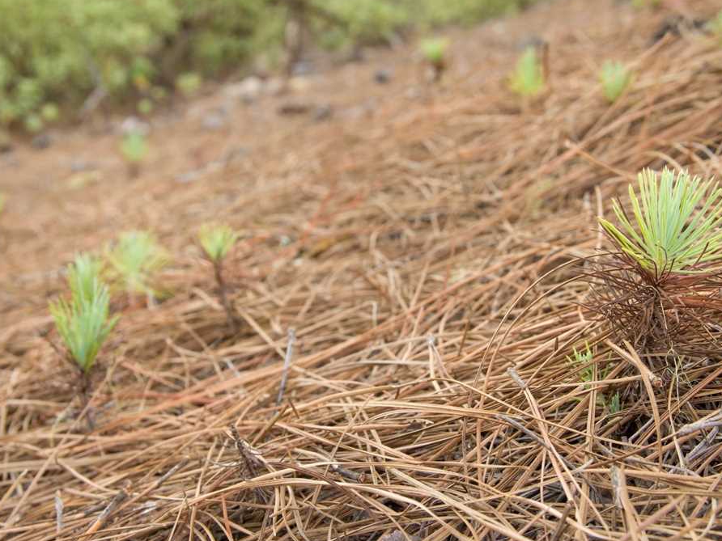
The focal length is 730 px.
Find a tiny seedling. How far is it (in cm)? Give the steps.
Position in the image: (84, 320)
Edges: (82, 254), (90, 426)
Span in the image = √((90 − 82)² + (426 − 254)²) = 172 px
True span ≈ 10.9 cm
Distance from the camera = focal length × true span / span in the image = 730 × 10.9 / 172 = 46.3 cm
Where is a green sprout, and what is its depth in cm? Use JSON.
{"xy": [673, 223], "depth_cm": 32.7}
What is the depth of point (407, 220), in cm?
65.7
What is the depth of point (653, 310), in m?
0.34
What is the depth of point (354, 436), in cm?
38.5
